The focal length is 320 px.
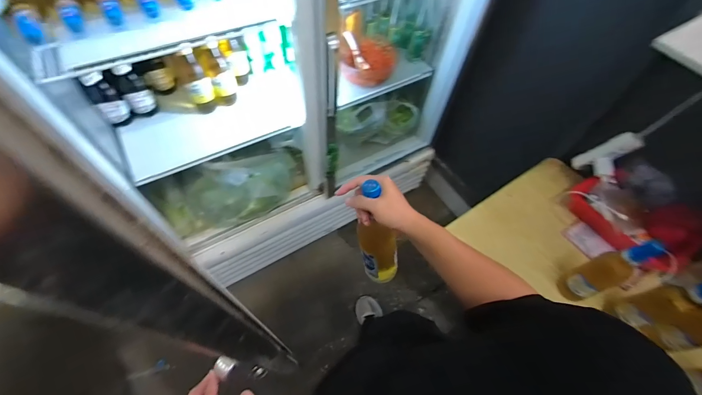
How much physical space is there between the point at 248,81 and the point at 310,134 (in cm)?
30.4

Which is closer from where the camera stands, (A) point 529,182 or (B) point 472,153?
(A) point 529,182

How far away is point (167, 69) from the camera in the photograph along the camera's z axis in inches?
39.52

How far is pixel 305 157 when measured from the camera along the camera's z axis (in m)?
1.124

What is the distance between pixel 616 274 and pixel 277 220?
106.8cm

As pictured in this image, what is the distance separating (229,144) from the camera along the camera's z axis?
1004mm

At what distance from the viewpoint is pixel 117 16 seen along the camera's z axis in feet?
2.121

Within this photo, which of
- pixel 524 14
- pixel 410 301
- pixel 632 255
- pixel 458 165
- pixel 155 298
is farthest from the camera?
pixel 458 165

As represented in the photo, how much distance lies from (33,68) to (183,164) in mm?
384

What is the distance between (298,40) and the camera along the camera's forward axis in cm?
76.4

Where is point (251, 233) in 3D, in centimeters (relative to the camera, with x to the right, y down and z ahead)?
(-39.6, 14.4, 125.4)

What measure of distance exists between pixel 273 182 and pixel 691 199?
47.24 inches

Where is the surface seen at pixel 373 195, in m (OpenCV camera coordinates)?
(0.034, -0.002, 0.478)

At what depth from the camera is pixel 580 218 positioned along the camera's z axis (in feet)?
3.012

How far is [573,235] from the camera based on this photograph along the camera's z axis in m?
0.901

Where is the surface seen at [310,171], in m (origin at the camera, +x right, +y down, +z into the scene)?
(-0.151, -0.098, 1.178)

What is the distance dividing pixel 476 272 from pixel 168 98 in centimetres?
104.9

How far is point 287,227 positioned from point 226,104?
525mm

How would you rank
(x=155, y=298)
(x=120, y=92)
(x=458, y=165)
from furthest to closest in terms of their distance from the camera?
1. (x=458, y=165)
2. (x=120, y=92)
3. (x=155, y=298)

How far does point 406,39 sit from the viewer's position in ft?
3.719

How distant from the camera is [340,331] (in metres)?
1.350

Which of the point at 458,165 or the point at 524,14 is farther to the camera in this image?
the point at 458,165

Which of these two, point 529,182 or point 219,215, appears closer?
point 529,182
